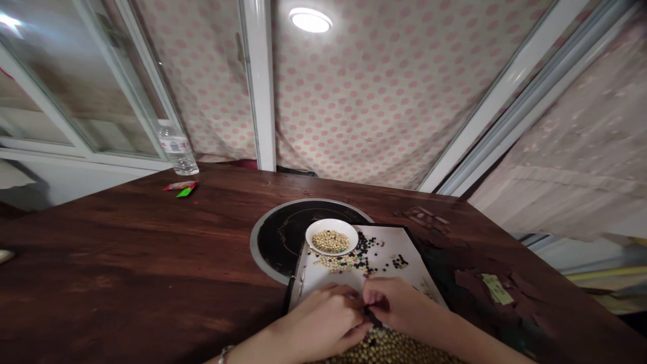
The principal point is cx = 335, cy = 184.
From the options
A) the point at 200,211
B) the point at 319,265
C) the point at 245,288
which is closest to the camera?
the point at 245,288

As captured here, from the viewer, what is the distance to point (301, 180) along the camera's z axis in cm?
66.0

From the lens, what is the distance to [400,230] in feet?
1.417

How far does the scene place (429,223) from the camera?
495mm

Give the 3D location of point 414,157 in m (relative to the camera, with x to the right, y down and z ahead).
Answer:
(0.349, -0.156, 0.706)

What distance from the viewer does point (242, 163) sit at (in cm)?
85.3

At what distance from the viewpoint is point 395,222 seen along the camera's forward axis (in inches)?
18.42

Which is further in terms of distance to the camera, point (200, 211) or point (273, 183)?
point (273, 183)

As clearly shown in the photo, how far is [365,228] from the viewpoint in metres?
0.415

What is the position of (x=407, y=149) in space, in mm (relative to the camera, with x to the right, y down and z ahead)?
(303, -193, 673)

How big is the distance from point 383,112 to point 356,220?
1.680 ft

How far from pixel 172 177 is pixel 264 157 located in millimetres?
299

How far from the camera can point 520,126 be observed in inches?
20.17

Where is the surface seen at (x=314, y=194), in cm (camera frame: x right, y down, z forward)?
(-7.4, 4.8, 55.8)

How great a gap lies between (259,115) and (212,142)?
0.334m

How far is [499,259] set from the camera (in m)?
0.381

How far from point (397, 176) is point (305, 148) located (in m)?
0.481

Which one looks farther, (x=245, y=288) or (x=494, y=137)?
(x=494, y=137)

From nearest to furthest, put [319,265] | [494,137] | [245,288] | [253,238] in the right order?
[245,288]
[319,265]
[253,238]
[494,137]

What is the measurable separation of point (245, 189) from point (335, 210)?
0.305 meters

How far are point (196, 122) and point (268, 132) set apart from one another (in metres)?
0.337

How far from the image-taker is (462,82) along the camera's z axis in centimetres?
51.2

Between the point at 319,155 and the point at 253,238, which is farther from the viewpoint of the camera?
the point at 319,155
